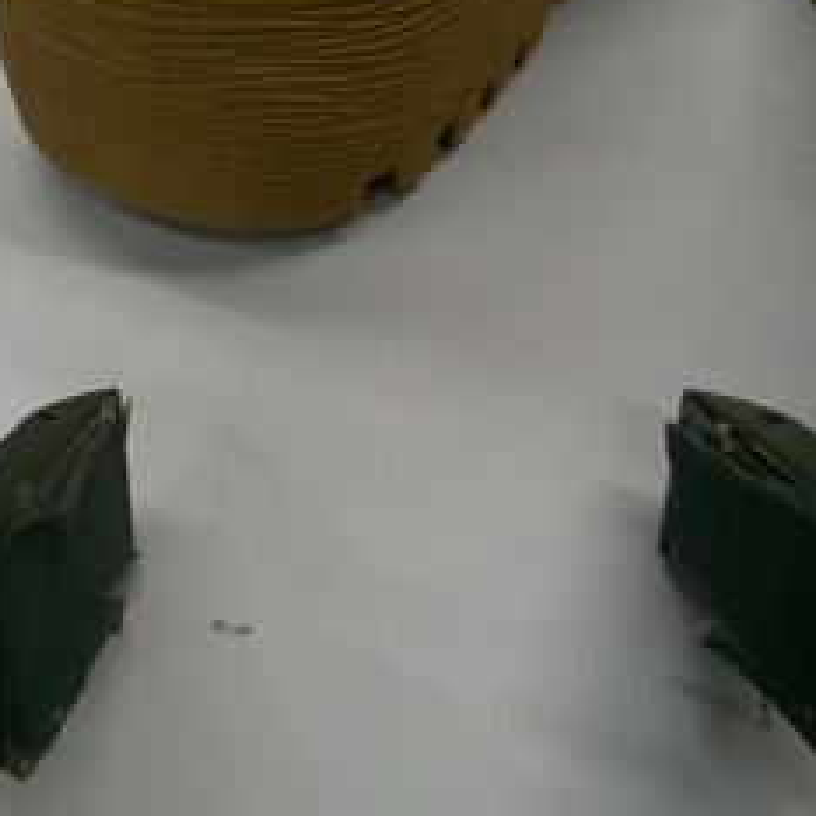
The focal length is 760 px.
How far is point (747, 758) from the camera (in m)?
0.091
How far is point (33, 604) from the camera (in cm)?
6.6
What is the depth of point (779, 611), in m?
0.070
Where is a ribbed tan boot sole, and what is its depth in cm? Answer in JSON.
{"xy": [232, 96], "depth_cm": 11.5}
